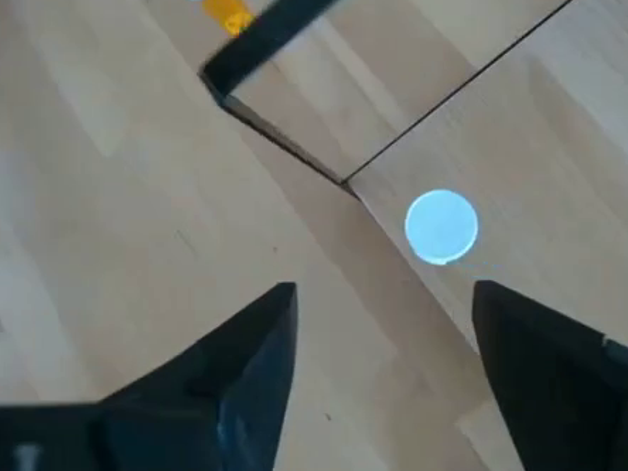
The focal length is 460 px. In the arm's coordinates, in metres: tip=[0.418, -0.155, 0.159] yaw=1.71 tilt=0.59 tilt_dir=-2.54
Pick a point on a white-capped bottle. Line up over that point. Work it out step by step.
White-capped bottle: pixel (442, 227)
Going straight down, the gripper lands at: (438, 302)
Gap right in the picture ≈ 0.008 m
Gap up in the picture ≈ 0.026 m
Picture right, in the arm's axes = (cos(yaw), sin(yaw)) = (cos(1.71), sin(1.71)) = (-0.139, 0.990)
Picture up, in the arm's axes = (-sin(yaw), cos(yaw)) = (-0.990, -0.139)
Move = gap right * picture right + gap up * picture up = 0.008 * (-0.139, 0.990) + 0.026 * (-0.990, -0.139) = (-0.027, 0.004) m
New position = tip + move = (0.418, -0.155) + (-0.027, 0.004) = (0.391, -0.151) m
Length of the move = sqrt((-0.027)^2 + 0.004^2) = 0.027 m
Lined up before the move (within 0.02 m)? 0.027 >= 0.02, so no
